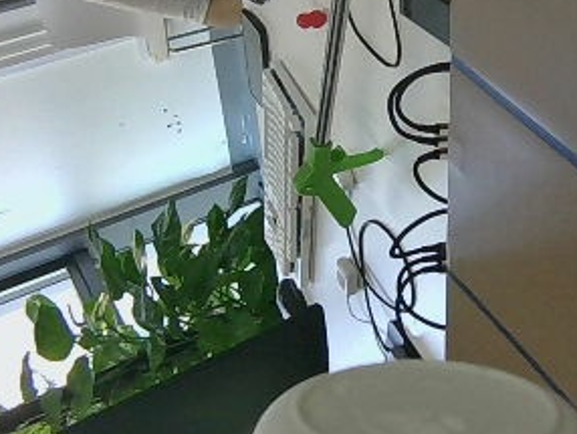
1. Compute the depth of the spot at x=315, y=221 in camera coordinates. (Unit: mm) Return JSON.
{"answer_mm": 1481}
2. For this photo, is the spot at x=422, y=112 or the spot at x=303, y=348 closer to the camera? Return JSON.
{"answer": "spot at x=422, y=112"}
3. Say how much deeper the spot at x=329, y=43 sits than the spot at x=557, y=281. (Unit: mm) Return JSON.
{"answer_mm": 239}
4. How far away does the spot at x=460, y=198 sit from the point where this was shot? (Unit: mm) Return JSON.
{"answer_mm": 818}
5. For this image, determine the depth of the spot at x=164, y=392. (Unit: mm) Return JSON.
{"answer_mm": 1056}
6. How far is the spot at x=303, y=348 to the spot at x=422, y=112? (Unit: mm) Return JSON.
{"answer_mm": 352}
